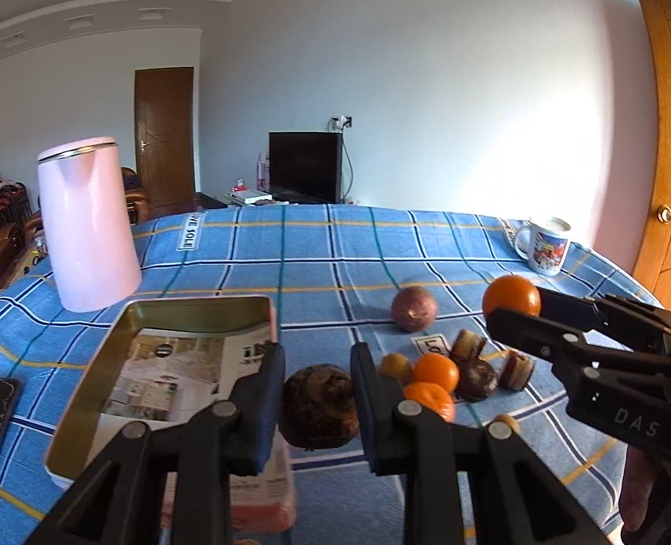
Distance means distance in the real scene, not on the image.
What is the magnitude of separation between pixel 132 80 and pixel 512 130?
14.151ft

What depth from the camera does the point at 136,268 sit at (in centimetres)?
36.5

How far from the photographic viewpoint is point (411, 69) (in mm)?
1281

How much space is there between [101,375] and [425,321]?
0.993ft

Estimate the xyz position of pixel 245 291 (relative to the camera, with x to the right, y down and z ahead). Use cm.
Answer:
(-11.2, 2.4, 36.4)

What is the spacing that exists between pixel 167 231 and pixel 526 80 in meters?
1.402

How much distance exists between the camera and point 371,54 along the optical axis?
55.66 inches

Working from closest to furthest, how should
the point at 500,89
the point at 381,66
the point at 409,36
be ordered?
the point at 500,89 → the point at 409,36 → the point at 381,66

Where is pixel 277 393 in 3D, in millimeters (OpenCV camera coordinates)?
(-19, 42, 96)

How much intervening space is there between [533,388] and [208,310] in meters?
0.328

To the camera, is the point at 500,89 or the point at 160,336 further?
the point at 500,89

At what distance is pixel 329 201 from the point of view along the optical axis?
1783 mm

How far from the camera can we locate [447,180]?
1360mm

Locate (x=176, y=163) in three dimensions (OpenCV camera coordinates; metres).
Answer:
(-2.277, -1.598, 3.725)

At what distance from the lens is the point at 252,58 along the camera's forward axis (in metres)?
2.289

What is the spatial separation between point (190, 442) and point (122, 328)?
0.760ft

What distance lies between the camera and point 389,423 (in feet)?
0.243

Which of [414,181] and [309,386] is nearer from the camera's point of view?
[309,386]

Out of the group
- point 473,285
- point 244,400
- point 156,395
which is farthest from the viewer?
point 473,285

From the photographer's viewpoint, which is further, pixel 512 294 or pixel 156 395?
pixel 156 395

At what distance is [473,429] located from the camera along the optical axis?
71 mm

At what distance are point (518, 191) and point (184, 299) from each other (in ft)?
4.359

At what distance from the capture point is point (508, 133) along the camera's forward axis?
3.462 feet
